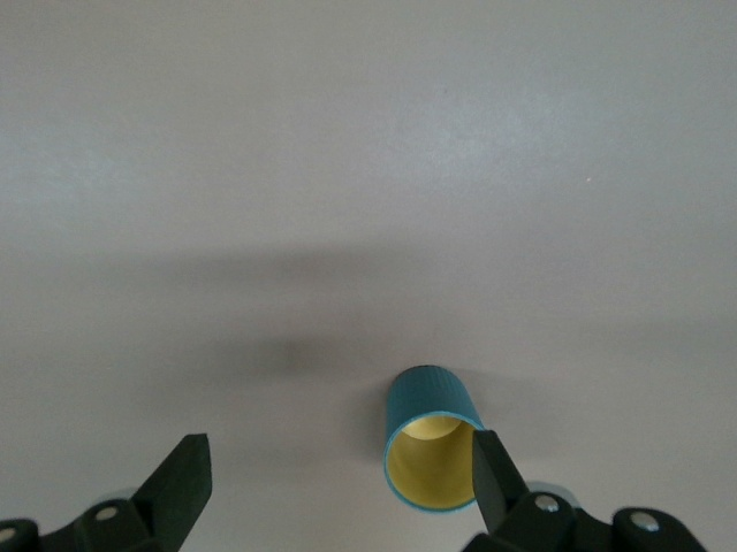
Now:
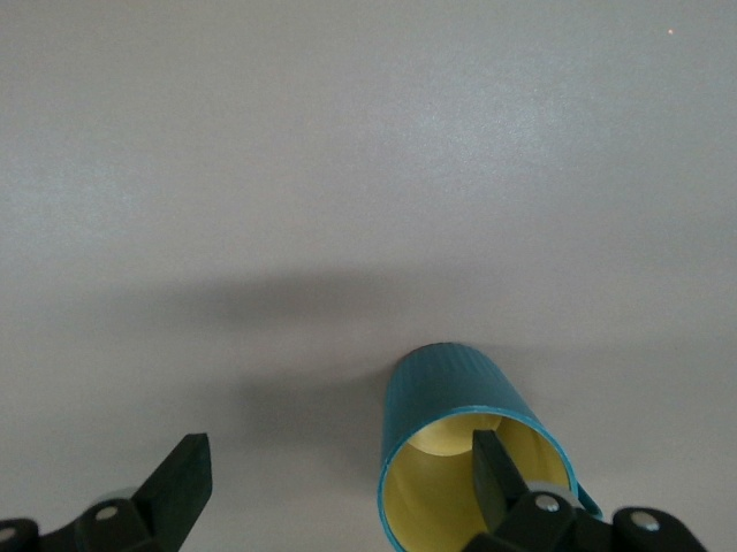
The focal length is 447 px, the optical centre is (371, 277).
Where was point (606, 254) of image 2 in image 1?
[540, 317]
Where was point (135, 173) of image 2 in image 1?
[234, 240]
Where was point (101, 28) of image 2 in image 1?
[220, 145]
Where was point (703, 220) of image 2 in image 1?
[603, 300]
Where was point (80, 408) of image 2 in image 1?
[181, 391]
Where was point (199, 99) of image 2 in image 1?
[281, 196]
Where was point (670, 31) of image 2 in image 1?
[589, 180]
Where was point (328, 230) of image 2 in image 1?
[360, 287]
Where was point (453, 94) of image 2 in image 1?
[448, 208]
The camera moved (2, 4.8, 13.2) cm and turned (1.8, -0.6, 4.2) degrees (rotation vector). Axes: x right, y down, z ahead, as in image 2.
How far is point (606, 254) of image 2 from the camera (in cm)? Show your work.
Match in image 1: (540, 317)
Lens distortion: small
Corrected for the turn = (540, 317) rotated by (-1.8, 0.6, -4.2) degrees = (549, 319)
Shift in y = 319 − 254 = 65 px
Pixels from centre = 319 − 277 = 42 px
Depth = (focal length × move down − pixels from centre × move ahead) ÷ shift = (447 × 4.8 − 42 × 13.2) ÷ 65 = (2145.6 − 554.4) ÷ 65 = 1591.2 ÷ 65 = 24.5 cm
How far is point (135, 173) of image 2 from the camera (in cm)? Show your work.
Match in image 1: (234, 240)
Lens distortion: small
Corrected for the turn = (234, 240) rotated by (-1.8, 0.6, -4.2) degrees = (238, 264)
Shift in x = 238 − 135 = 103 px
Pixels from centre = 238 − 371 = -133 px
Depth = (focal length × move right − pixels from centre × move ahead) ÷ shift = (447 × 2 − (-133) × 13.2) ÷ 103 = (894 − (-1755.6)) ÷ 103 = 2649.6 ÷ 103 = 25.7 cm
